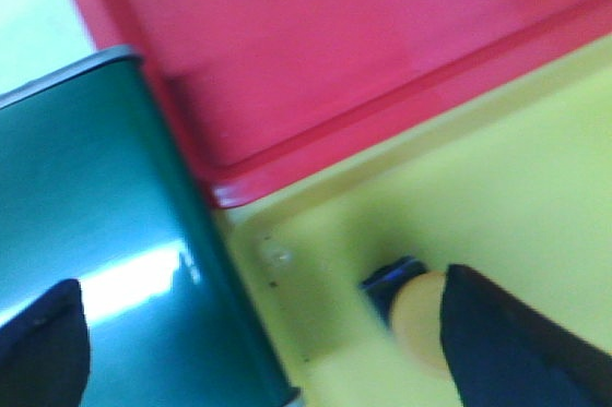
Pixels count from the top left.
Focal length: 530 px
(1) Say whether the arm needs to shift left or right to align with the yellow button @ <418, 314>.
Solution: right
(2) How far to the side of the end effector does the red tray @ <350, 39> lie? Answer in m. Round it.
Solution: right by 0.05 m
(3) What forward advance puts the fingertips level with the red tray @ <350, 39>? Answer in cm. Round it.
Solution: 18 cm
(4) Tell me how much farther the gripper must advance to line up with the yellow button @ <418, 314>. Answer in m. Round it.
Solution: 0.09 m
